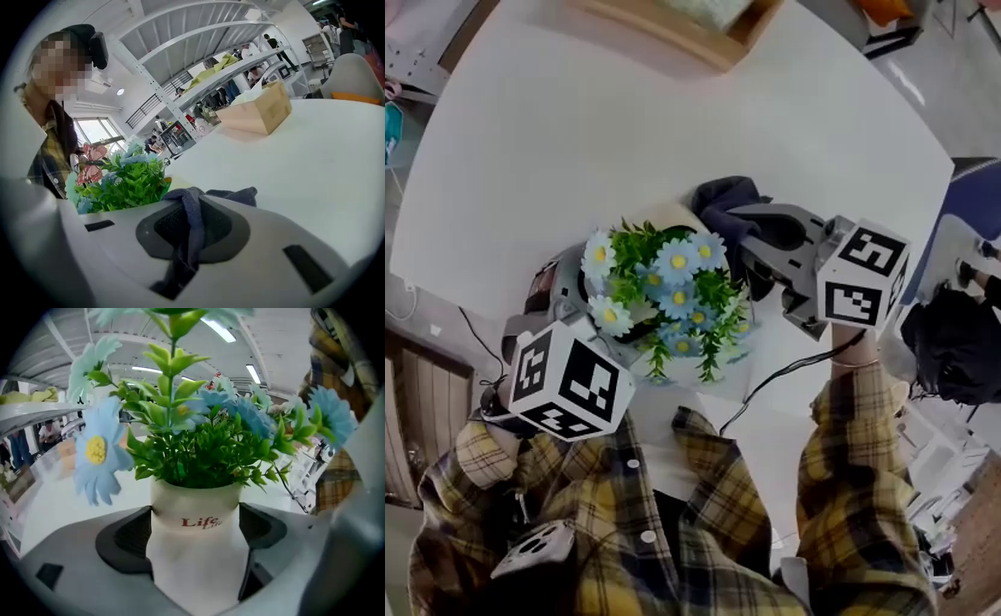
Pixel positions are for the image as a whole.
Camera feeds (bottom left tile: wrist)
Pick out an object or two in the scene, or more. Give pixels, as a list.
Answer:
- flower pot (196, 507)

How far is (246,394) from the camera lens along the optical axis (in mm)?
3155

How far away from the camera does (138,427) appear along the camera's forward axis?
919mm
